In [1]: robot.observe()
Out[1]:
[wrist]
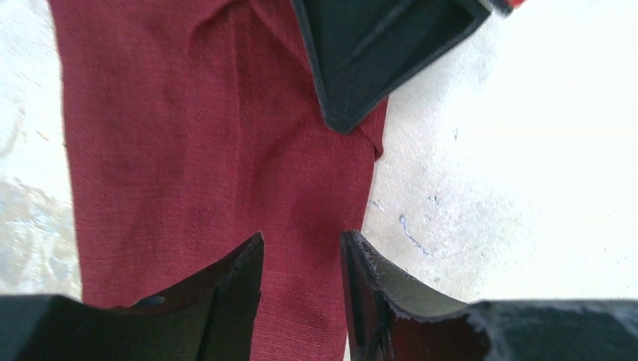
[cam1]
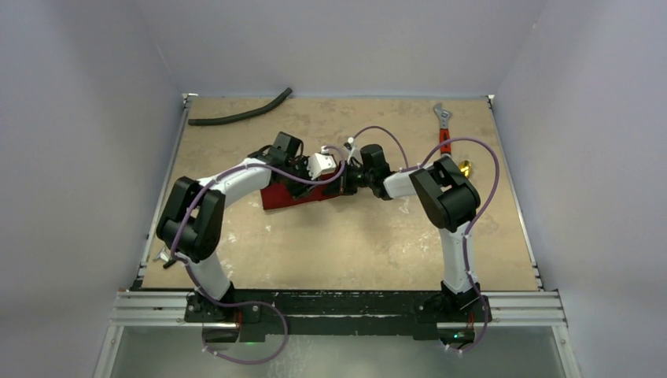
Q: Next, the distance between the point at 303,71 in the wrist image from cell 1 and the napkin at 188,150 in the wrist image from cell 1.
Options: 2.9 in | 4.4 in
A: 2.9 in
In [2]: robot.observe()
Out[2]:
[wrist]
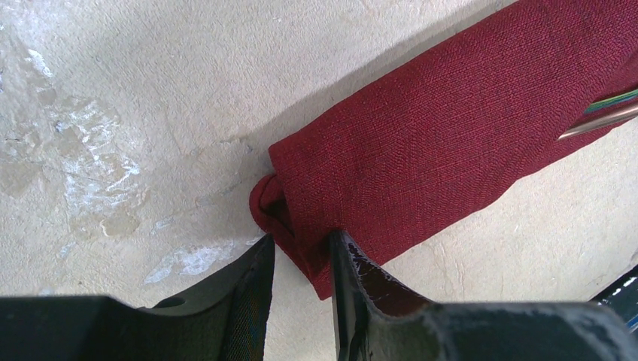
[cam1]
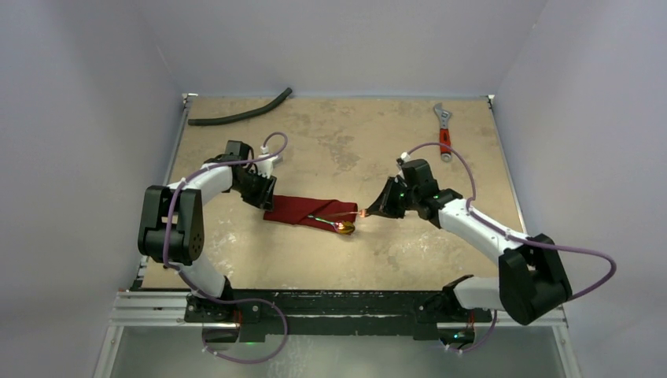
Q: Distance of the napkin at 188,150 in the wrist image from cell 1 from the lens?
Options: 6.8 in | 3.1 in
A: 6.8 in
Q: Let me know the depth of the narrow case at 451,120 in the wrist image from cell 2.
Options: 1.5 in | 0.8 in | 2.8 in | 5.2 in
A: 5.2 in
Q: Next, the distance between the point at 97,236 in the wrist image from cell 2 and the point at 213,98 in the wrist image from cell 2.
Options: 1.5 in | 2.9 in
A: 2.9 in
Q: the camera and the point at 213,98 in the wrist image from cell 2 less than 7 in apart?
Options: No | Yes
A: Yes
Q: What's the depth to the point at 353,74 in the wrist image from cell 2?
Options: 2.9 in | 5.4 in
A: 5.4 in
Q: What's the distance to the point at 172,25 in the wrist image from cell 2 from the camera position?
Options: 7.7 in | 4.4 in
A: 4.4 in
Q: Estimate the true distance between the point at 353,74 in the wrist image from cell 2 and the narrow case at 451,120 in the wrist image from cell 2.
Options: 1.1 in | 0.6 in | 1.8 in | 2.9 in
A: 1.8 in
